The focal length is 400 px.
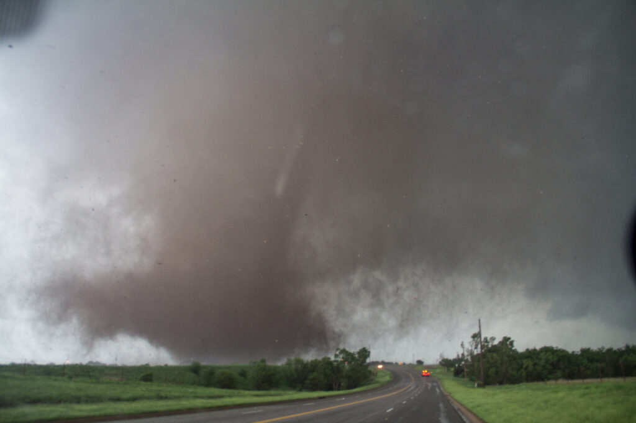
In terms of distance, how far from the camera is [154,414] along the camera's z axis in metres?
21.2

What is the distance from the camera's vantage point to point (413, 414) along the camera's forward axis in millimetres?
22625

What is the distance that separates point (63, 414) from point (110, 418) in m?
2.26

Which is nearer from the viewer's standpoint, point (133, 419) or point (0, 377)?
point (133, 419)

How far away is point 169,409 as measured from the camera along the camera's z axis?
918 inches

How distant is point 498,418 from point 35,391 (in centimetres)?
2954

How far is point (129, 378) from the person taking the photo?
254ft

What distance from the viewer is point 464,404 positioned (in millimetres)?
29656

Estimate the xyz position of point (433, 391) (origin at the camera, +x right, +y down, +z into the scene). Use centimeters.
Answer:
(1583, 2479, 5538)

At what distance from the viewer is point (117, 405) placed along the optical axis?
2453cm

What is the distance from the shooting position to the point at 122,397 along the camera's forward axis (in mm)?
31422

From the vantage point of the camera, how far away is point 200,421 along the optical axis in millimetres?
17156

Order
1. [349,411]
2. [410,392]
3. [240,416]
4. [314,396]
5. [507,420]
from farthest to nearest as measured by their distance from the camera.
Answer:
[410,392] → [314,396] → [349,411] → [240,416] → [507,420]

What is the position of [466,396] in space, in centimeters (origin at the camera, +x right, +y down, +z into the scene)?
(1367, 1697, 3703)

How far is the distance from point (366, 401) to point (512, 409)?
1837 cm

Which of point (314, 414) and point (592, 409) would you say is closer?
point (592, 409)

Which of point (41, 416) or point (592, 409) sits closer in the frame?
point (592, 409)

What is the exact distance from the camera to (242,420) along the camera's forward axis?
1747cm

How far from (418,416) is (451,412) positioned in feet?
17.7

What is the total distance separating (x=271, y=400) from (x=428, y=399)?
1601 centimetres

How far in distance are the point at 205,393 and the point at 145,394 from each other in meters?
8.82

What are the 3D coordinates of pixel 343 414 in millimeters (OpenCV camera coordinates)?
(1376, 11091, 22047)

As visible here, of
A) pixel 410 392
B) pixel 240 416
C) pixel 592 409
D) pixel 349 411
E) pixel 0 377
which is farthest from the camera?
pixel 410 392
